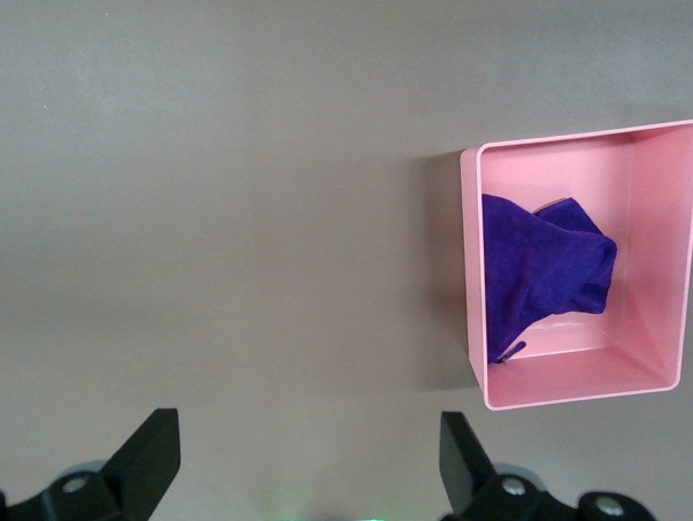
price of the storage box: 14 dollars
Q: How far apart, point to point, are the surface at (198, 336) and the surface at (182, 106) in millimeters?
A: I get 305 millimetres.
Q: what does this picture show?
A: a crumpled purple cloth lies in a pink bin on a plain grey surface, with two black gripper fingers at the bottom edge.
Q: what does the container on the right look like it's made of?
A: smooth plastic
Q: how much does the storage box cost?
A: the storage box costs 14 dollars.
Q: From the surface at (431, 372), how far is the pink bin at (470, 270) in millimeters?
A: It's about 170 millimetres.
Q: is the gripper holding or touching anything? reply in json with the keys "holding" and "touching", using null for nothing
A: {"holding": null, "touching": null}
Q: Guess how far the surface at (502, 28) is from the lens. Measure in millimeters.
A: 525 millimetres or so.
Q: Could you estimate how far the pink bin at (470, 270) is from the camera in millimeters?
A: About 571 millimetres.
